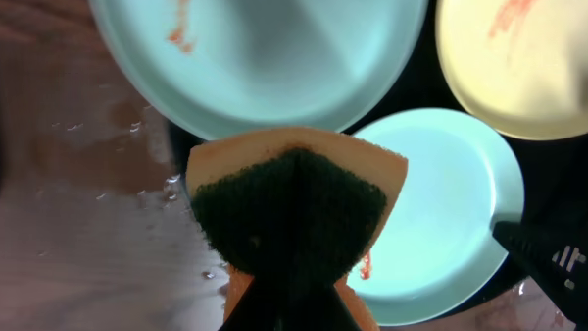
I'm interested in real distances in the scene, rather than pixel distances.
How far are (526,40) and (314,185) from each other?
0.246 m

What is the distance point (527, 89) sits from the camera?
0.241 m

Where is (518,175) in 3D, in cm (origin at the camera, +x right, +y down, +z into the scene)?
(17.7, 0.8, 25.1)

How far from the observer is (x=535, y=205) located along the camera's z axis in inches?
11.41

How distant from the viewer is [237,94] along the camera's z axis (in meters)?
0.203

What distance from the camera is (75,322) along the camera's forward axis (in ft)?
0.851

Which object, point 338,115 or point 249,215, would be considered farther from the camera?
point 338,115

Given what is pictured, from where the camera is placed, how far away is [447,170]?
0.259 meters

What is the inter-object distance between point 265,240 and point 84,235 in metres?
0.230

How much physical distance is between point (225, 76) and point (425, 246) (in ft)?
0.718

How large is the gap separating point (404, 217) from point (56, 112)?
0.270m

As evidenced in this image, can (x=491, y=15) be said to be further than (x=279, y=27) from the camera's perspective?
Yes

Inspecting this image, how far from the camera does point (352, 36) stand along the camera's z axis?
208 millimetres

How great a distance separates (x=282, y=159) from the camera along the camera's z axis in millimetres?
71

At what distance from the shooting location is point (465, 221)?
27.7 cm

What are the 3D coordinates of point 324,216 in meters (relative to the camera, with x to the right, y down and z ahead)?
(0.007, 0.011, 0.070)

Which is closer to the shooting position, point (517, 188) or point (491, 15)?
point (491, 15)

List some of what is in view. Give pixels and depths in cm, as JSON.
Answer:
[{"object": "round tray", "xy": [181, 150], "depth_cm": 23.0}]
